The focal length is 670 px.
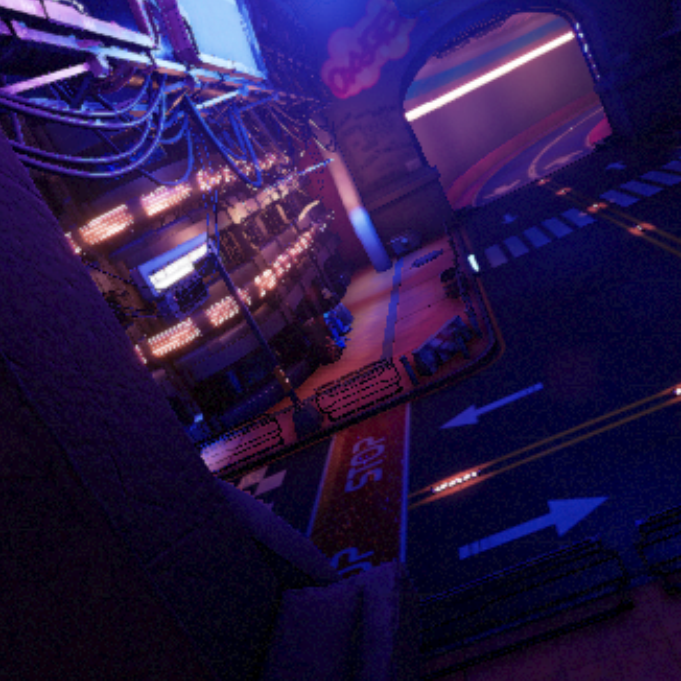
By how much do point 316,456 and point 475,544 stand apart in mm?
8460

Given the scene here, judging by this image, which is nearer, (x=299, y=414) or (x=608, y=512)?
(x=608, y=512)

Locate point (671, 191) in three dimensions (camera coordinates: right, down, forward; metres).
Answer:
(14.16, -6.42, 27.65)

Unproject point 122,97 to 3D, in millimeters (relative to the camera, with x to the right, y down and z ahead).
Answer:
(-5760, -6512, 17747)

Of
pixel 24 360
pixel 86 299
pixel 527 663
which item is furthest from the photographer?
pixel 527 663

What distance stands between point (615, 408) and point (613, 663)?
22.7ft

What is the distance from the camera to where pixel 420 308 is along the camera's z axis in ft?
97.0

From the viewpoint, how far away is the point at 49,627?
67.2 inches

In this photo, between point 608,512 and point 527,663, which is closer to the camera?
point 527,663

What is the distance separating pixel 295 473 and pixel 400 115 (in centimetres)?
2965

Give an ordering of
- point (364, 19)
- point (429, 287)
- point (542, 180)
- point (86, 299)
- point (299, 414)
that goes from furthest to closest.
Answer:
point (542, 180) → point (364, 19) → point (429, 287) → point (299, 414) → point (86, 299)

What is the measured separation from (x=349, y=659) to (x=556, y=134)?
68.4m

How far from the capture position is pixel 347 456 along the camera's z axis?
1941 centimetres

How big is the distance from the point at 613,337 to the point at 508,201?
93.2 feet

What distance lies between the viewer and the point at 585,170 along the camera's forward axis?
4113 centimetres

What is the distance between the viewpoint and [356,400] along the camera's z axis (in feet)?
71.1

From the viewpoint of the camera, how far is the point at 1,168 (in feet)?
14.2

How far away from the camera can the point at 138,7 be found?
1173cm

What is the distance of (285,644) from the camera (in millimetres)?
4947

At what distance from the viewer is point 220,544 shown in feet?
16.0

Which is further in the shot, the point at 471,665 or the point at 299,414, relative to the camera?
the point at 299,414

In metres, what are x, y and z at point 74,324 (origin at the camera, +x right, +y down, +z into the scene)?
(-1.69, -0.11, 4.36)

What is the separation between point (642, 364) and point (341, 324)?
59.8 ft
